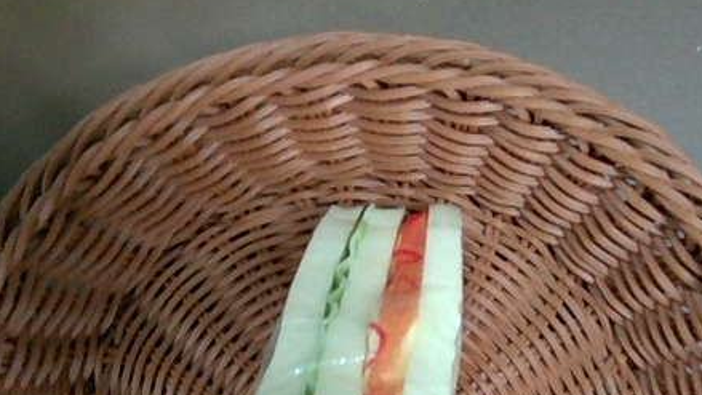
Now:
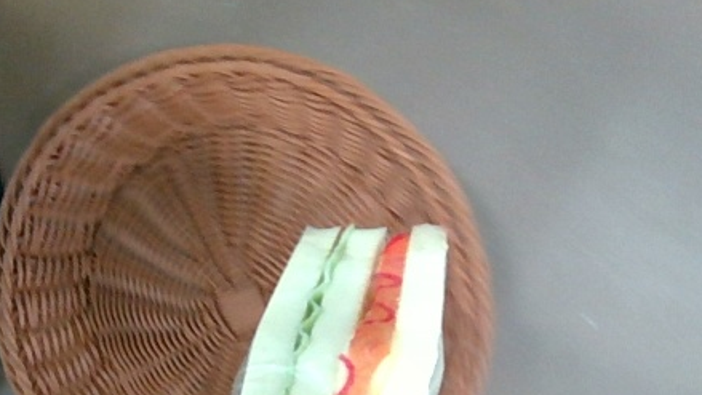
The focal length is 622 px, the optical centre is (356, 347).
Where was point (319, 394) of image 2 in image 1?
moved
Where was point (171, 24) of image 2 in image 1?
[315, 4]
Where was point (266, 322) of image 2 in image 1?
moved
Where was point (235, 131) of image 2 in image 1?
[397, 189]
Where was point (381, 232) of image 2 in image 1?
moved
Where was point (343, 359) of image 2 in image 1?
moved
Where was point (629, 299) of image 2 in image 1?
out of view
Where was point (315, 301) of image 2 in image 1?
moved
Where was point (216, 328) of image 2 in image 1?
out of view
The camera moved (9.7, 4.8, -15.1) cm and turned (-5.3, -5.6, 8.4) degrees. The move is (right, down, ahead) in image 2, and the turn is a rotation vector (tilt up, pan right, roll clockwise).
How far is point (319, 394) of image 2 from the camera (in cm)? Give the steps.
In image 1: it moved, so can't triangulate
Depth ~ 15.0 cm
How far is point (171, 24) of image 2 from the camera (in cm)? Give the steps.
In image 1: (315, 4)
Lens distortion: small
With the camera's turn undone = (315, 4) rotated by (5.3, 5.6, -8.4) degrees = (318, -67)
Disparity in x = 318 - 171 = 147 px
Pixels from centre = 318 - 356 = -38 px
Depth = (focal length * move right - pixels from centre * move ahead) / disparity = (622 * 9.7 - (-38) * (-15.1)) / 147 = (6033.4 - 573.8) / 147 = 5459.6 / 147 = 37.1 cm
